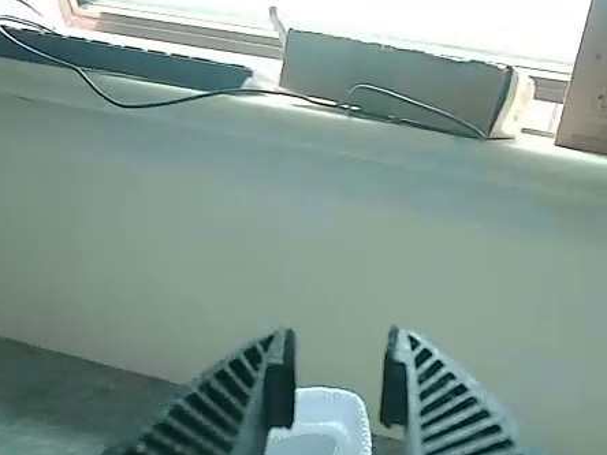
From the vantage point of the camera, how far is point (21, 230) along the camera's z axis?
59.0cm

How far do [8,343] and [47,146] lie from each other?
0.646ft

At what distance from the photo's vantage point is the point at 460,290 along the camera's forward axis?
1.596 ft

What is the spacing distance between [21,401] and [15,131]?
0.233 meters

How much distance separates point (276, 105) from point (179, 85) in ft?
0.270

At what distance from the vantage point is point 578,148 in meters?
0.478

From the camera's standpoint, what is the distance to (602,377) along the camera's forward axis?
0.469m

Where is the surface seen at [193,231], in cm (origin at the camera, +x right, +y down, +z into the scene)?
(-9.5, 0.4, 54.0)

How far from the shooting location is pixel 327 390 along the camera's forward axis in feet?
0.570

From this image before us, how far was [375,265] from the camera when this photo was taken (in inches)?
19.73

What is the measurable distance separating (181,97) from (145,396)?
0.849ft

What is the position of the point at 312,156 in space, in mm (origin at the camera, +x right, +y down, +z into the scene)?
(7, -57, 491)

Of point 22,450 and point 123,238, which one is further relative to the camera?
point 123,238

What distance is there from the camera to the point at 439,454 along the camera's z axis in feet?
0.287

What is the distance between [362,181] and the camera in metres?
0.486

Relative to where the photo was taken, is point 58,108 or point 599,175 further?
point 58,108

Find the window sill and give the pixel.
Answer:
(336,145)

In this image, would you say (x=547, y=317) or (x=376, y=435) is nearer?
(x=547, y=317)
